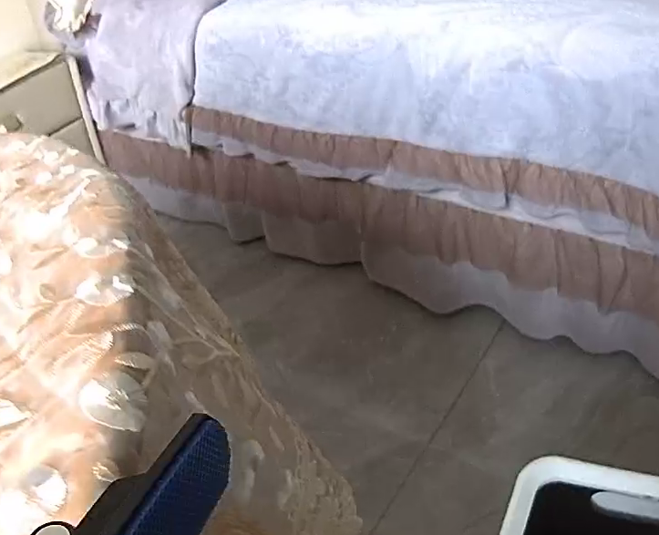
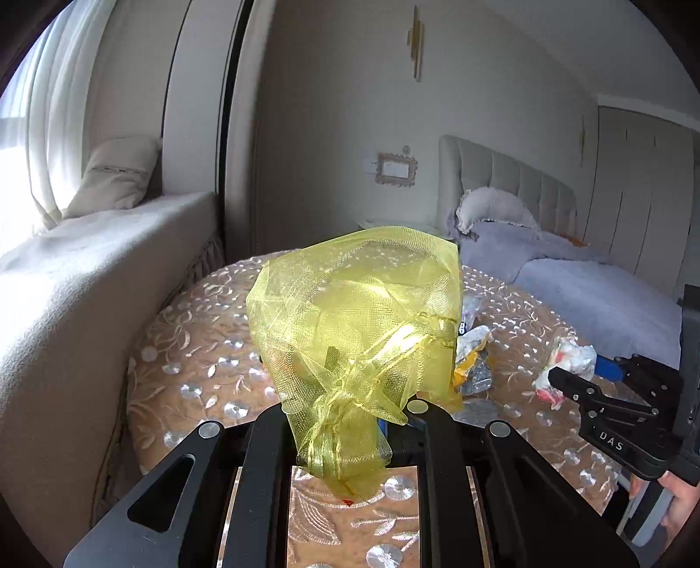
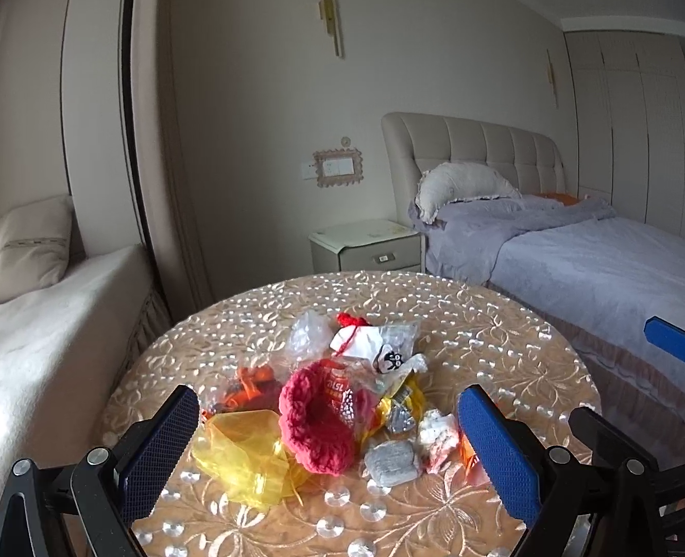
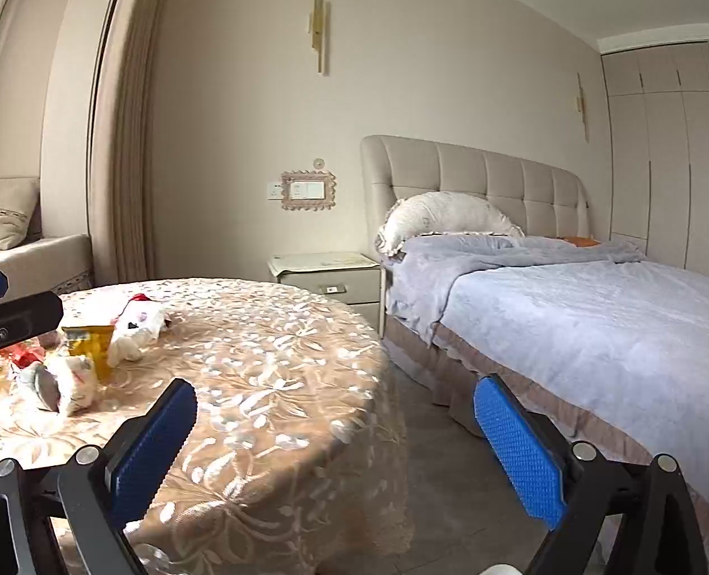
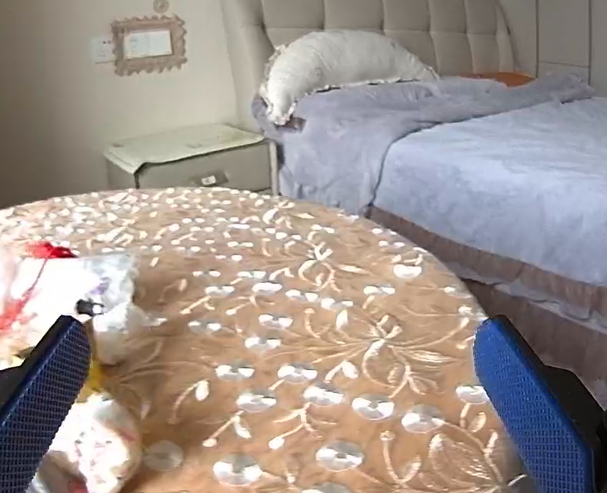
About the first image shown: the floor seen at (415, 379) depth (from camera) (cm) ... 84
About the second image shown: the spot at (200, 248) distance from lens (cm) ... 66
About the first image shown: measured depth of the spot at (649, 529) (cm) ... 38
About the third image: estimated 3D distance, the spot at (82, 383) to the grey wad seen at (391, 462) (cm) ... 44
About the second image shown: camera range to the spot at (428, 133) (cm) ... 144
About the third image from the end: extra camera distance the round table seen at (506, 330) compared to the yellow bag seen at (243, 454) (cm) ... 26
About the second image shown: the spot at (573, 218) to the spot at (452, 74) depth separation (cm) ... 77
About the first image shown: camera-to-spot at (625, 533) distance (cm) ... 39
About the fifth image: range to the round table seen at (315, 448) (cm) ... 26
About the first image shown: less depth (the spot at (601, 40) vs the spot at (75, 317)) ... spot at (75, 317)
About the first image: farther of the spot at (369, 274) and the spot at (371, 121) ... spot at (369, 274)
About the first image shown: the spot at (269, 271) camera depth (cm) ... 111
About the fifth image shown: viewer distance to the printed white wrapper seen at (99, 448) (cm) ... 20
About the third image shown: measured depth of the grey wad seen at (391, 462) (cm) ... 25
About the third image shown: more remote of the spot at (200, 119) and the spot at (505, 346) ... spot at (200, 119)
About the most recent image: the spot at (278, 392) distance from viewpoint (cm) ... 31
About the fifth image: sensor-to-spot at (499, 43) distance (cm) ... 246
